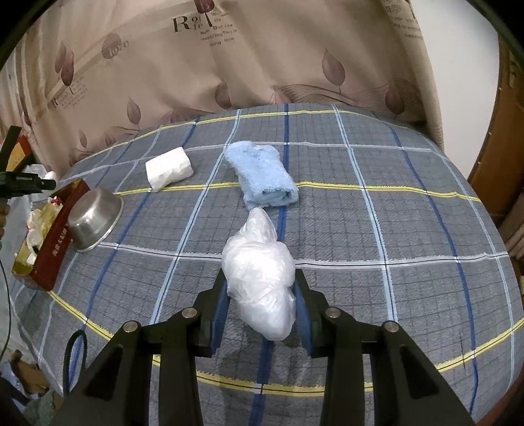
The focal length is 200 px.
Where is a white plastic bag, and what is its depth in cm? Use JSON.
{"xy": [257, 263], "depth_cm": 9.9}
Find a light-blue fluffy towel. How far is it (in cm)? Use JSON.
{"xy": [266, 183], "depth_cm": 20.0}
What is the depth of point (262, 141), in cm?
33.1
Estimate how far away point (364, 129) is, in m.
0.314
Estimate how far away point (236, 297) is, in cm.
9.9
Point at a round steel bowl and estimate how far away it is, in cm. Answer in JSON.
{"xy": [97, 212], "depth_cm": 23.0}
